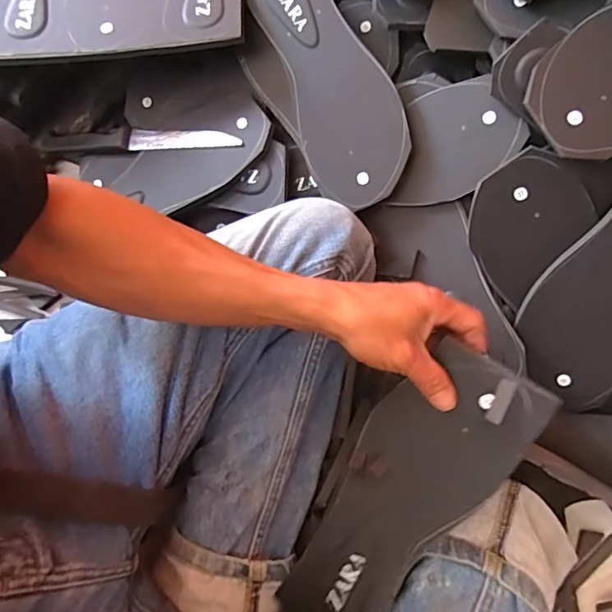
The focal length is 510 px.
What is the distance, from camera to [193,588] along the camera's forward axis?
0.44 m

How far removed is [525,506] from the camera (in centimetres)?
42.3

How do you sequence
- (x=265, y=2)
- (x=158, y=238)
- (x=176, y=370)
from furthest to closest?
(x=265, y=2), (x=176, y=370), (x=158, y=238)

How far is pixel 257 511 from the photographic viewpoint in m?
0.45

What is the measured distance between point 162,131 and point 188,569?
1.348 ft

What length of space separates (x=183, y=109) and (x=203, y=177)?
0.09 metres

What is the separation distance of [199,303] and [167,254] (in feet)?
0.13

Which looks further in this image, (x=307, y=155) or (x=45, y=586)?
(x=307, y=155)

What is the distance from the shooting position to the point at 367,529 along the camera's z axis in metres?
0.41

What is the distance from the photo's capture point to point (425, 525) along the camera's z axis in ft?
1.29

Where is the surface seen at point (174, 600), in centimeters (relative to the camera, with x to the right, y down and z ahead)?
(-10.4, 23.2, 44.6)

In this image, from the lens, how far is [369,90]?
44.4cm

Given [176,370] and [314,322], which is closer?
[314,322]

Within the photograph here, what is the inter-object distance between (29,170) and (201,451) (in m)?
0.28

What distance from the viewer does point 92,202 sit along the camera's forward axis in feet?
1.11

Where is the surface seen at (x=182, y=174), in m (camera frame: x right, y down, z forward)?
(-0.128, -0.139, 0.524)

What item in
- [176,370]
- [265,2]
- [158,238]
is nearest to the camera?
[158,238]

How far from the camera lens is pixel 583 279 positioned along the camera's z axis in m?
0.42

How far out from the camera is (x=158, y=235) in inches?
13.81

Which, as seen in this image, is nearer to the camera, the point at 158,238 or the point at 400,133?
the point at 158,238

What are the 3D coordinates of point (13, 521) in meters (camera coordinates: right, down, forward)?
(-0.193, 0.141, 0.370)

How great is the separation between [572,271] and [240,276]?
0.919 feet

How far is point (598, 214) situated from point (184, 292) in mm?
335
